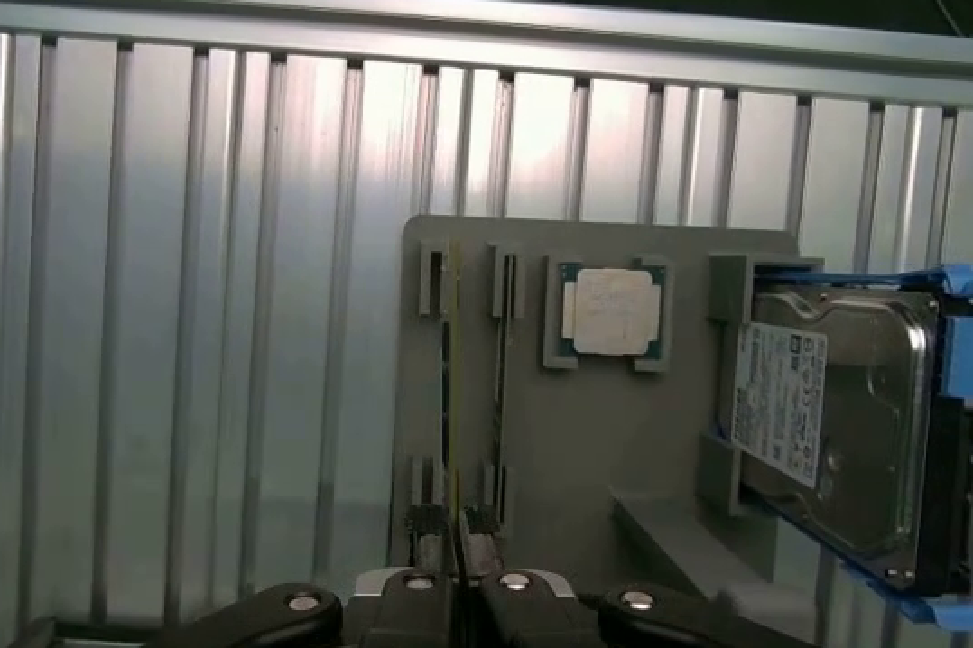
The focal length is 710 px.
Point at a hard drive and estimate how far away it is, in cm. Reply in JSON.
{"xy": [867, 470], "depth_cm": 24.7}
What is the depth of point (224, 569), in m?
0.381
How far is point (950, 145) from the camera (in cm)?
38.2
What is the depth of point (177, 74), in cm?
36.9
